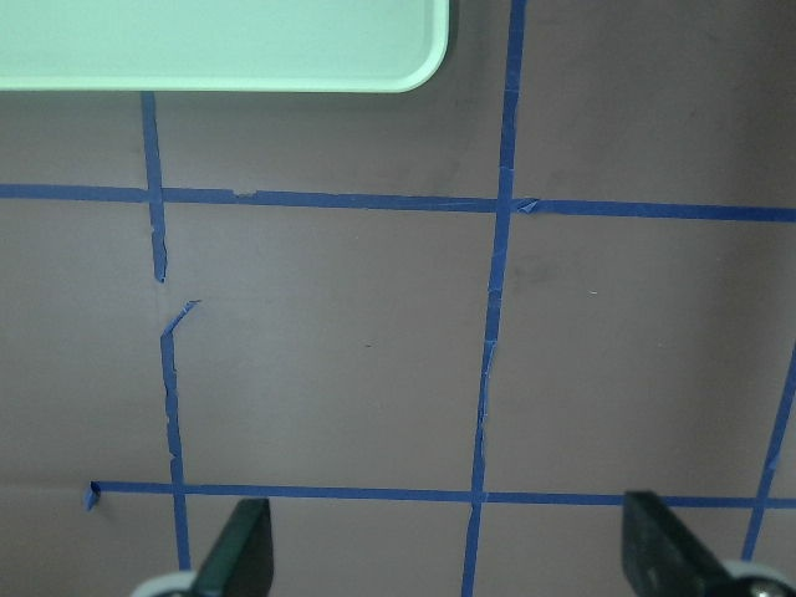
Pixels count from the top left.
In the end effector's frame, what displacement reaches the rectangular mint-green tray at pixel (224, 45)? left 12.7 cm; up 19.8 cm; forward 22.9 cm
